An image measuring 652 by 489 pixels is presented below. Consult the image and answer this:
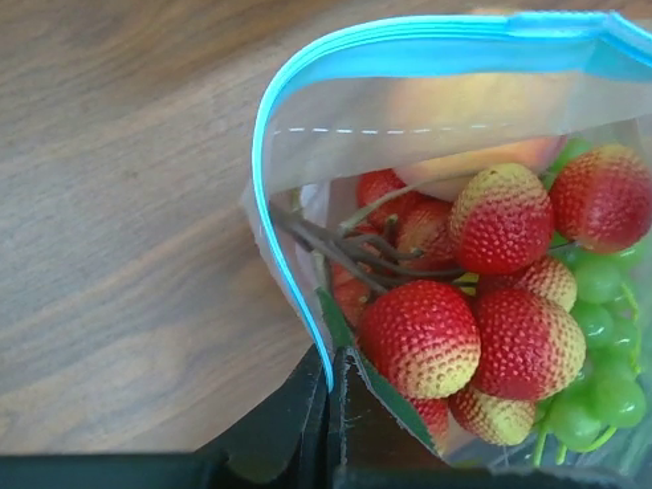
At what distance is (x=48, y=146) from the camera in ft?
1.030

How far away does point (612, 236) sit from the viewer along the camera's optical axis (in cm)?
15.8

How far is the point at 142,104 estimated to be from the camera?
32.3 cm

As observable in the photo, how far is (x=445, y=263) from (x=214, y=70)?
0.225m

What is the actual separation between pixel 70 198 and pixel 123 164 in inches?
1.43

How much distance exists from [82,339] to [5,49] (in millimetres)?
172

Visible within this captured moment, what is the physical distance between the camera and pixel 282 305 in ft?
1.147

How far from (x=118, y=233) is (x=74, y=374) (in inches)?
3.60

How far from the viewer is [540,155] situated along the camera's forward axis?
6.66 inches

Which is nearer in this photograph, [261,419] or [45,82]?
[261,419]

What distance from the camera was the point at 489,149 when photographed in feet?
0.555

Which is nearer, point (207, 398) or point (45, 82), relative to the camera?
point (45, 82)

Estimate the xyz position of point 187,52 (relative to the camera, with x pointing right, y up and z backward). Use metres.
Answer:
(-0.084, 0.117, -0.325)

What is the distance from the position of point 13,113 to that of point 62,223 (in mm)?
66

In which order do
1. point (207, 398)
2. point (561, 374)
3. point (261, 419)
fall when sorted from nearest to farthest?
point (261, 419)
point (561, 374)
point (207, 398)

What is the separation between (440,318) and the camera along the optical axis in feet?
0.455

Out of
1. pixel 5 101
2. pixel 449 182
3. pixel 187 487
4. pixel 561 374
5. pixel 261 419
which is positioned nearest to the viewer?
pixel 187 487

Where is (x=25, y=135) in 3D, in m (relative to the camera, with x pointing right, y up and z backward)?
(-0.172, 0.062, -0.311)

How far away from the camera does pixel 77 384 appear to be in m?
0.327

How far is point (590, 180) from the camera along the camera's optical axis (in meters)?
0.160

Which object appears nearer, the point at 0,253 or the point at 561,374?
the point at 561,374

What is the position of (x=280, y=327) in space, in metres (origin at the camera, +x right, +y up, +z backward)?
(-0.030, -0.057, -0.350)

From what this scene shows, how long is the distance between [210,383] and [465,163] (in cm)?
24.3
